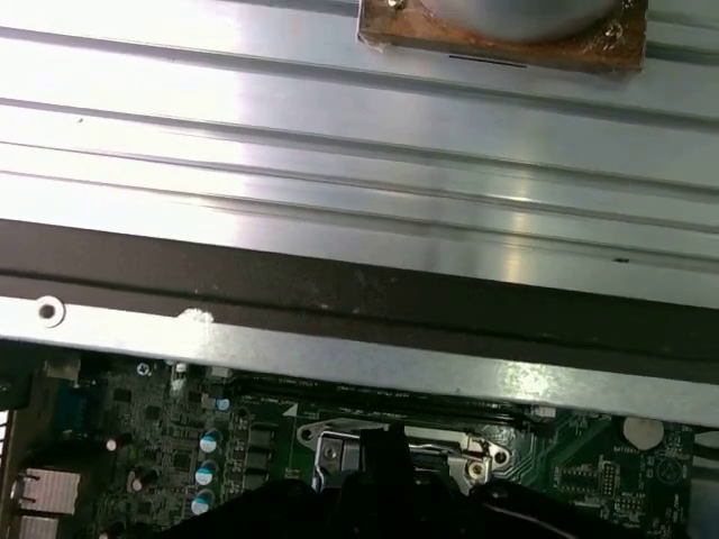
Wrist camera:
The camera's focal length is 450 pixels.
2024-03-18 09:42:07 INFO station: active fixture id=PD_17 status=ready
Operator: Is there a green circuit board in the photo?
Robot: Yes, a green circuit board is visible along the bottom.
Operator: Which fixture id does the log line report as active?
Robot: The active fixture id is PD_17.
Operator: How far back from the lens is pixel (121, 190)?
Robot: Roughly 9.6 in from the viewpoint.
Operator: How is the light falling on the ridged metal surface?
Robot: It reflects brightly off the metal, leaving shiny, washed-out patches.
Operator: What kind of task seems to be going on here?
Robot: It looks like a robot or hand-held gripper is working on computer hardware, perhaps assembling or servicing it.
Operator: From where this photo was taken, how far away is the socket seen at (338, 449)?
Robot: About 8.2 in from the camera.
